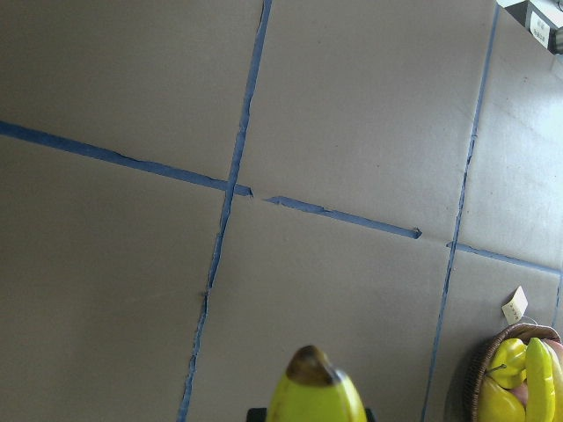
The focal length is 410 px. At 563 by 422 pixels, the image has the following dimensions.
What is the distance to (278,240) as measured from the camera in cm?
45.1

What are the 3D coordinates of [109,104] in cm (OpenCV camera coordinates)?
(-14.6, -9.2, 34.6)

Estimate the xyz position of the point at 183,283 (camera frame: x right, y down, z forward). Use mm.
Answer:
(-95, 67, 393)

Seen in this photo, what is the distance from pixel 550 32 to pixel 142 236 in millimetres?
900

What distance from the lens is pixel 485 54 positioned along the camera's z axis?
64.5 cm

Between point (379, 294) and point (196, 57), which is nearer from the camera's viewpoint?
point (196, 57)

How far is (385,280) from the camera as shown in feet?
1.81

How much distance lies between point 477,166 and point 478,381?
0.33 meters

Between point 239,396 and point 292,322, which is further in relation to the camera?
point 292,322

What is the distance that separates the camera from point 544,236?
797mm

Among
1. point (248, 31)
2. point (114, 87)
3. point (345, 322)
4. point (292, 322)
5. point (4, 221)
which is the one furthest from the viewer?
point (345, 322)

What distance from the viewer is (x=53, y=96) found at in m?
0.32

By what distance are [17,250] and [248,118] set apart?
9.30 inches

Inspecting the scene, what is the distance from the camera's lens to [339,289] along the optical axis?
506mm

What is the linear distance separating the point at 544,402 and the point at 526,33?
1.978 feet

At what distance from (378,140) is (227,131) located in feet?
0.70

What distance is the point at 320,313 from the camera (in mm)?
492

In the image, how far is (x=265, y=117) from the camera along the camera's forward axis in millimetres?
431

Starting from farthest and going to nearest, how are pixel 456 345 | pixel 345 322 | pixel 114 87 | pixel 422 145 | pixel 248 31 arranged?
pixel 456 345 > pixel 422 145 > pixel 345 322 > pixel 248 31 > pixel 114 87

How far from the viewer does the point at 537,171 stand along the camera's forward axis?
2.508 ft

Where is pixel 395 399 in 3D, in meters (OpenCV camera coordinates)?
(0.161, 0.265, 0.580)

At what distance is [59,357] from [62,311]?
38mm

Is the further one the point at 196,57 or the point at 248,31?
the point at 248,31
